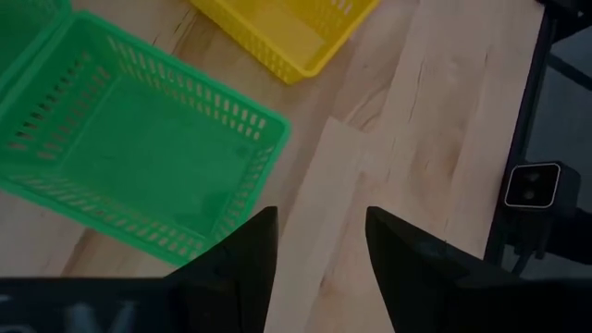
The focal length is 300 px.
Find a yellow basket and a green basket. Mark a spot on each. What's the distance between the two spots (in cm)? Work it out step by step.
Yellow basket: at (292, 32), depth ≈ 26.8 cm
Green basket: at (141, 148), depth ≈ 22.4 cm
Difference in the image plane ≈ 15.6 cm
Depth difference = 26.8 − 22.4 = 4.4 cm
Distance = √(difference in the image plane² + depth difference²) = √(15.6² + 4.4²) = 16.2 cm
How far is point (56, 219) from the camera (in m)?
0.205
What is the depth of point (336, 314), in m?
0.245
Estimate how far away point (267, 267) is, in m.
0.086
